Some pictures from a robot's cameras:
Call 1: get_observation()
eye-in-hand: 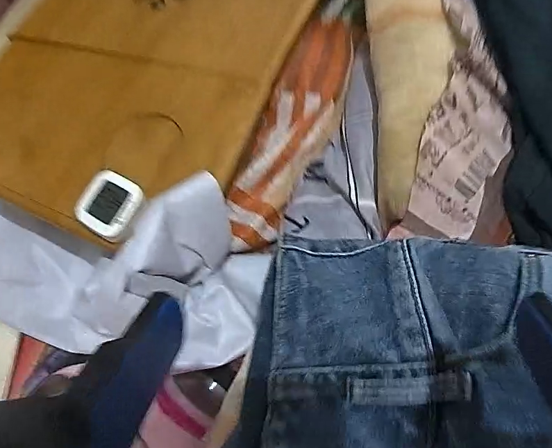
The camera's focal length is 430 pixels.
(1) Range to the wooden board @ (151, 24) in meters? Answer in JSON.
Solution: {"value_m": 0.366}
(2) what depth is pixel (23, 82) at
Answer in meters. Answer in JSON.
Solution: {"value_m": 0.353}
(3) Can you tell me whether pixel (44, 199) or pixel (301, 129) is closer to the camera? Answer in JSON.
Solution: {"value": "pixel (44, 199)"}
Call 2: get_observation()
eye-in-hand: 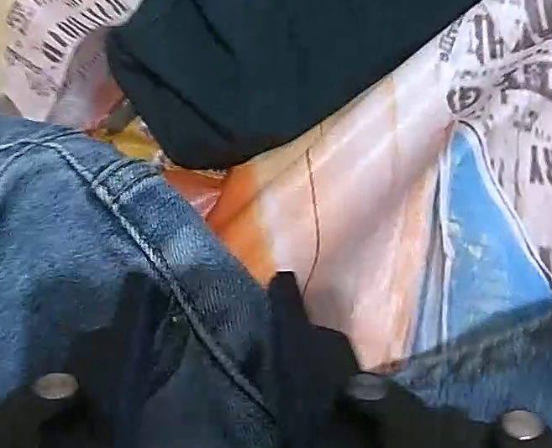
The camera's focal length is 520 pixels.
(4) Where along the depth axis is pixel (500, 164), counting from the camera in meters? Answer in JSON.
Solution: {"value_m": 0.154}
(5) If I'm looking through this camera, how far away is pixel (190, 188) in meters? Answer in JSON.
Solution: {"value_m": 0.224}
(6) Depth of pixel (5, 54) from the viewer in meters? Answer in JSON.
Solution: {"value_m": 0.227}
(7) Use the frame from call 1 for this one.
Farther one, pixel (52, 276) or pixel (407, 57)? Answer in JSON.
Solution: {"value": "pixel (52, 276)"}
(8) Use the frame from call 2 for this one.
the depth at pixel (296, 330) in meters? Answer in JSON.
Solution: {"value_m": 0.099}
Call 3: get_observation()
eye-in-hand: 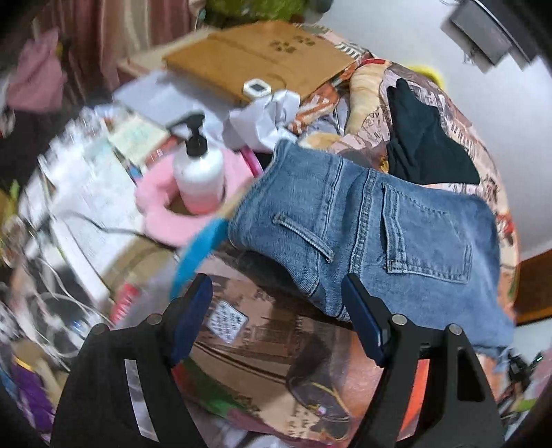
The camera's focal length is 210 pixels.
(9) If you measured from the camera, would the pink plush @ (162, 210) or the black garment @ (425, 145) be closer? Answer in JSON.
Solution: {"value": "pink plush"}
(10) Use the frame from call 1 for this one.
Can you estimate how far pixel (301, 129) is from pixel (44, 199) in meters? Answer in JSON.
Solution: {"value_m": 0.219}
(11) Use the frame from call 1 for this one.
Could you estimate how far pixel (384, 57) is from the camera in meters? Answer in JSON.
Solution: {"value_m": 0.315}
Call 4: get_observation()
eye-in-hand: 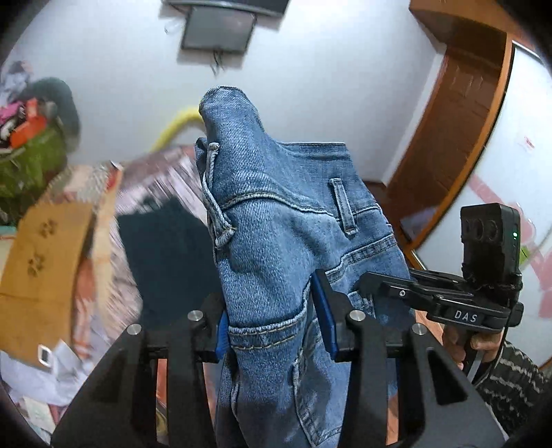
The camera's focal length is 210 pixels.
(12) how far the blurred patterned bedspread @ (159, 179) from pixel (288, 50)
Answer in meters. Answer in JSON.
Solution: {"value_m": 1.204}
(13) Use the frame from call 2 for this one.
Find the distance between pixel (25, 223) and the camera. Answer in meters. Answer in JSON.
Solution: {"value_m": 0.127}
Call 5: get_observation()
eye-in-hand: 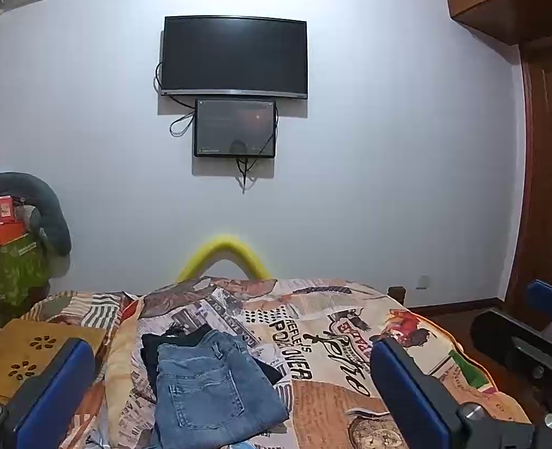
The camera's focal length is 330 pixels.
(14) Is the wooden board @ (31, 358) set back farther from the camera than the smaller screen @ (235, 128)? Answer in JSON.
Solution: {"value": false}
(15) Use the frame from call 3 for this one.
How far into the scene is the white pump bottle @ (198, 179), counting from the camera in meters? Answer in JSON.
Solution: {"value_m": 0.244}
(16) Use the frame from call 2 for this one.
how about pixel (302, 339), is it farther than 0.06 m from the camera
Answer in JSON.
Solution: {"value": true}
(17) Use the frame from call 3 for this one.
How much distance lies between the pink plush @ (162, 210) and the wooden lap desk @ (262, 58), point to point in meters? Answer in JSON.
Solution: {"value_m": 0.394}
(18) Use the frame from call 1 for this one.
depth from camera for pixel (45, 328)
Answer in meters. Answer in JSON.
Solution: {"value_m": 0.340}
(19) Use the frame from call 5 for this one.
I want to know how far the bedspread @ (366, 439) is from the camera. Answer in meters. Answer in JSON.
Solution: {"value_m": 0.444}
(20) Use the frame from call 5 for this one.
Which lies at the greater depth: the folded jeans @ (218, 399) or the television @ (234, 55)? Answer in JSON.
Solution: {"value": "television"}
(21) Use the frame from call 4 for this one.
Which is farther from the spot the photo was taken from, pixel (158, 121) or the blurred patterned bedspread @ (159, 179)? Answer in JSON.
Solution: {"value": "pixel (158, 121)"}
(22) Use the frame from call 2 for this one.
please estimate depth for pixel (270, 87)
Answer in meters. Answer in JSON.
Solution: {"value_m": 0.208}
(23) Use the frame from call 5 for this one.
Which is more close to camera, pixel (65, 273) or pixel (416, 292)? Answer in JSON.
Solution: {"value": "pixel (65, 273)"}
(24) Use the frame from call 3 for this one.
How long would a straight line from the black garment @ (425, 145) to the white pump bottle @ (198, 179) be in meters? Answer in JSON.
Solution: {"value_m": 0.476}
